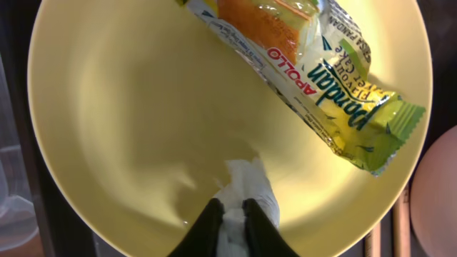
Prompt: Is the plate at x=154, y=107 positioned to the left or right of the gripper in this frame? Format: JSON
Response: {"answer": "left"}

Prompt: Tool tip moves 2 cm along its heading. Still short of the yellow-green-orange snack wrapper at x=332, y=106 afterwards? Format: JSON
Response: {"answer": true}

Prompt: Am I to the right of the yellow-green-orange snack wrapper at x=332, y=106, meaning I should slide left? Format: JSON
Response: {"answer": false}

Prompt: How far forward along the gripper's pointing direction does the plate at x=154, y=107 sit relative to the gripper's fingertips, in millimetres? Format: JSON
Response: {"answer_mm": 43}

